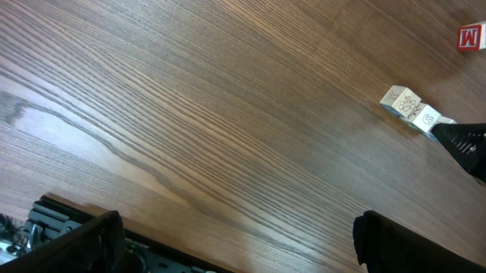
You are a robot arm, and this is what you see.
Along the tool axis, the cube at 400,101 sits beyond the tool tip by 240 mm.
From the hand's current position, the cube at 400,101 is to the right.
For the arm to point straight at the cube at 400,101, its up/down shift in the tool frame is 27 mm down.
